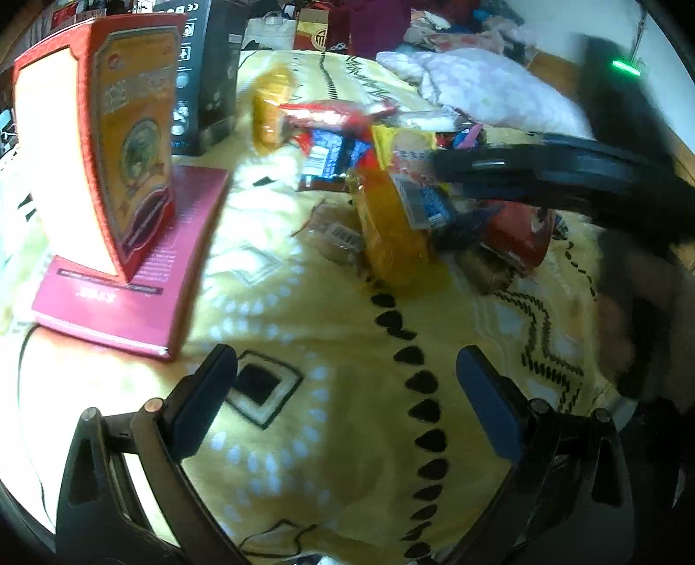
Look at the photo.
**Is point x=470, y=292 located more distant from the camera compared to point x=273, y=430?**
yep

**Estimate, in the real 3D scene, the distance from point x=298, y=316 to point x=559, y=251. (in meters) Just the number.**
0.359

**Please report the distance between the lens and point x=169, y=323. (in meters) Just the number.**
0.124

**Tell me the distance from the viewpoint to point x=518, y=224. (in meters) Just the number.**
0.217

